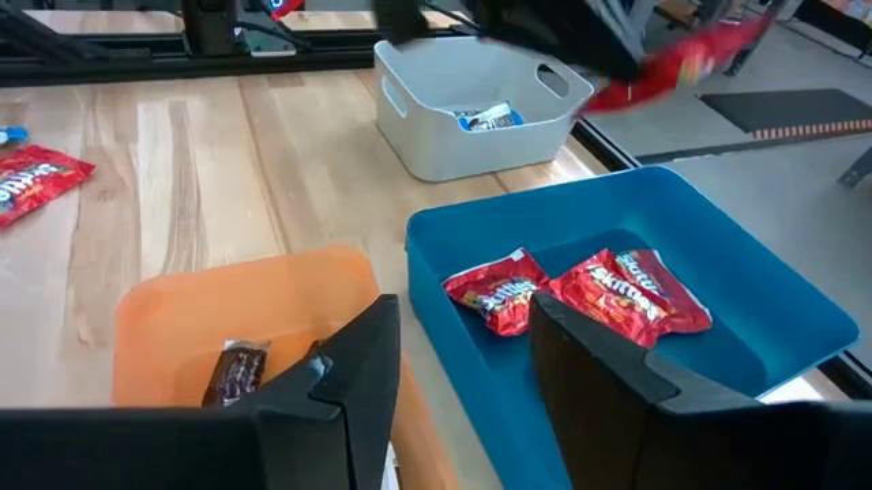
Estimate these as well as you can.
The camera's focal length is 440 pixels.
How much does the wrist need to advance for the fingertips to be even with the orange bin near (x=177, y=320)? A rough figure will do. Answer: Still 12 centimetres.
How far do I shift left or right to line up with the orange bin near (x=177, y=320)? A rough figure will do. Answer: It comes to 15 centimetres to the left.
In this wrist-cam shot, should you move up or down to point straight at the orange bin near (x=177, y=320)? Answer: I'd say down.
